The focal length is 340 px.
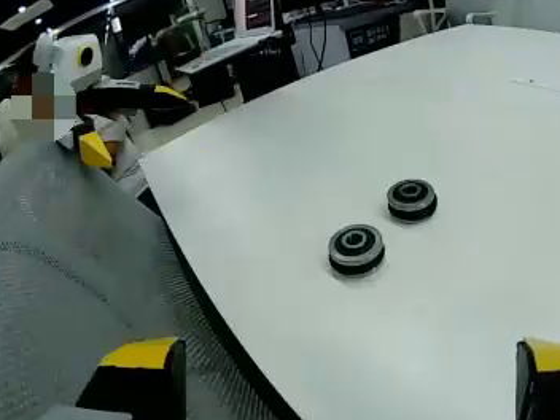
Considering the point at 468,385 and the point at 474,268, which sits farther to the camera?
the point at 474,268

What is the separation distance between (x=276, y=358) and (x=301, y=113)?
0.455m

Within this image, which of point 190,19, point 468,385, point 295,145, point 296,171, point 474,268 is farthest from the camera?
point 190,19

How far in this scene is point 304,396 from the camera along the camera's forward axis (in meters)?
0.185

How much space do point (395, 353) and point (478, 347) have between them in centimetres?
5.2

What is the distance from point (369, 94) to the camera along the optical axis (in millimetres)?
566

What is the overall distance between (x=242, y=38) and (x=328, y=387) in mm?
1050

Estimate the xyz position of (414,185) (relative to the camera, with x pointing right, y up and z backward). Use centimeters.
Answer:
(11.9, 2.1, -28.3)

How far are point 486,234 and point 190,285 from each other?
0.286 m

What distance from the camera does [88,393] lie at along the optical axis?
0.077 meters

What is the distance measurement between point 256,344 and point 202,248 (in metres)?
0.141

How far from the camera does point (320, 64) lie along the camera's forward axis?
7.891 ft

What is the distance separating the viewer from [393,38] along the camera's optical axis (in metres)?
2.266

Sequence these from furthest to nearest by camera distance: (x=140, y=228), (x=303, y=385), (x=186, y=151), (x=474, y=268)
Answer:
(x=186, y=151) → (x=140, y=228) → (x=474, y=268) → (x=303, y=385)

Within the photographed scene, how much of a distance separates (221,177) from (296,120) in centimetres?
18.1

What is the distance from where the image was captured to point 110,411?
7.1 cm

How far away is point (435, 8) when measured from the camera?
2136mm

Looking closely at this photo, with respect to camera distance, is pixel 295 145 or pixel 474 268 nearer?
pixel 474 268

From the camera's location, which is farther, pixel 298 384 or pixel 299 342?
pixel 299 342

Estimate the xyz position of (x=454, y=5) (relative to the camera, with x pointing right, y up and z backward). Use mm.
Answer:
(1302, 1604, -2014)

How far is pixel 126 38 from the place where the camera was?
4113mm

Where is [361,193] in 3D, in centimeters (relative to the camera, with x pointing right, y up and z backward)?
(8.3, 1.7, -33.5)

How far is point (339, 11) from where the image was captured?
98.48 inches
